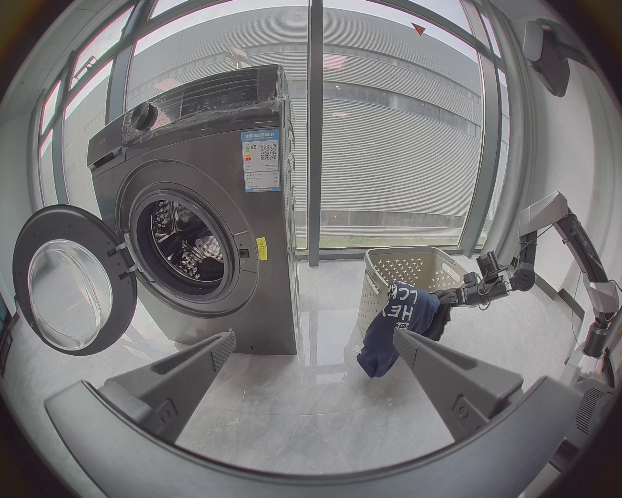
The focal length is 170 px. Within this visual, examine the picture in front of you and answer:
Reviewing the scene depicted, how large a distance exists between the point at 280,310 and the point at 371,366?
32.6 centimetres

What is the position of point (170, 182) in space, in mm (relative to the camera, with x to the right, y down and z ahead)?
(-301, -142, 283)

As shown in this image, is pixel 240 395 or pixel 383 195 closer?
pixel 240 395

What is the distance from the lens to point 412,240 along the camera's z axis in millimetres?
1323

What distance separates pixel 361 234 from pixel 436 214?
28.23 inches

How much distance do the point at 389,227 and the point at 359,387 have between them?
3.655 feet

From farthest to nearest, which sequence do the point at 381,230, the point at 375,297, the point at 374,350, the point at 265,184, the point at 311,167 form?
the point at 381,230
the point at 311,167
the point at 375,297
the point at 374,350
the point at 265,184

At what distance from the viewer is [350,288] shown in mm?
960

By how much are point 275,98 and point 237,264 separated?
1.150 ft

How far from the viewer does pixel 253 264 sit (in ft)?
1.252

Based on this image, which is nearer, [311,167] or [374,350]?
[374,350]

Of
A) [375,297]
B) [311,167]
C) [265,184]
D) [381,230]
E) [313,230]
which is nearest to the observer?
[265,184]

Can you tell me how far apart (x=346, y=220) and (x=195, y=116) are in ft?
3.598

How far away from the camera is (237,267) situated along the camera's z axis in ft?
1.277

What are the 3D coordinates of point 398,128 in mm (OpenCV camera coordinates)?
(590, -806, 901)

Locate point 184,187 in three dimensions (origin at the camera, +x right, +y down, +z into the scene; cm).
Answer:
(-26.7, -13.0, 29.2)

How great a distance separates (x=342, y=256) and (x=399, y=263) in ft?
1.897

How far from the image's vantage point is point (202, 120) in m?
0.222

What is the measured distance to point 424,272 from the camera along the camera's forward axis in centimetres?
69.3

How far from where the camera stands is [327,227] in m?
1.219

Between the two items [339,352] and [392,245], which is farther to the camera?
[392,245]

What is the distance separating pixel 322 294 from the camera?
918mm

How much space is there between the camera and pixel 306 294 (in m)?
0.917
